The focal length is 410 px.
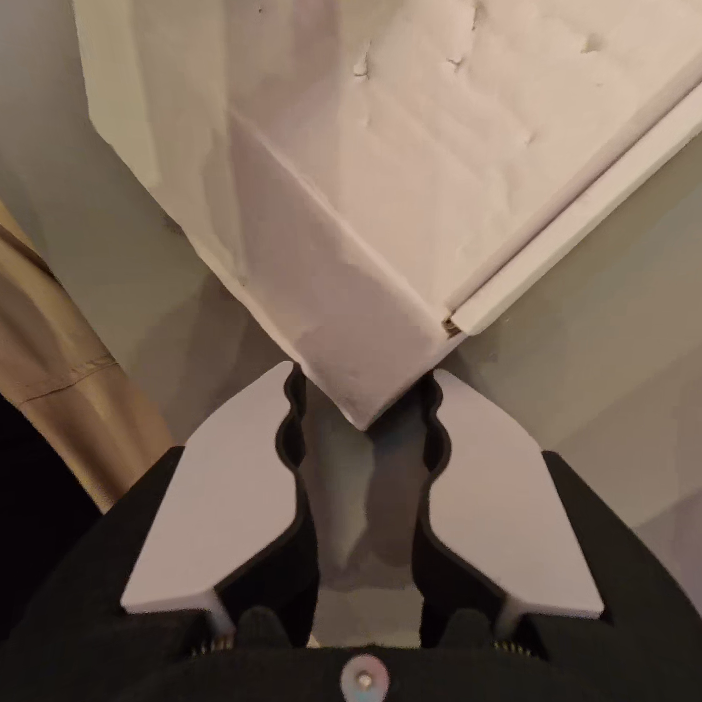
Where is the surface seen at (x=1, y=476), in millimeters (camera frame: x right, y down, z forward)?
(-163, 61, 189)

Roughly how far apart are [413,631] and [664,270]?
15.6 centimetres

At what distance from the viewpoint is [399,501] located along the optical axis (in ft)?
0.497

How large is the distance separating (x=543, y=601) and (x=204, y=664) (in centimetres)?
4.9

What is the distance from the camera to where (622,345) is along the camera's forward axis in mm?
124

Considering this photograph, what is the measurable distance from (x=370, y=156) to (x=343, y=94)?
16mm

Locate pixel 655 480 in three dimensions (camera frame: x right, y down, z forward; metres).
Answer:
(0.096, 0.041, 0.120)

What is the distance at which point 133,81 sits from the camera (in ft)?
0.444

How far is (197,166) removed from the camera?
13.1cm

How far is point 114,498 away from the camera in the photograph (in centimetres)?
21.5

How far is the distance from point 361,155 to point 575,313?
0.081 metres

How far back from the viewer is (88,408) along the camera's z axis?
9.16 inches

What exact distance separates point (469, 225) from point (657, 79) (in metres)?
0.039

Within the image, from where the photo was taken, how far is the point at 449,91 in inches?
3.69

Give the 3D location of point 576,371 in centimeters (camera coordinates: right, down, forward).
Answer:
(7.3, 0.8, 12.9)

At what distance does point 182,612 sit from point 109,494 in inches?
7.57

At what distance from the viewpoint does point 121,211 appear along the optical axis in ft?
0.641

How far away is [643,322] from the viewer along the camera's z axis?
122mm
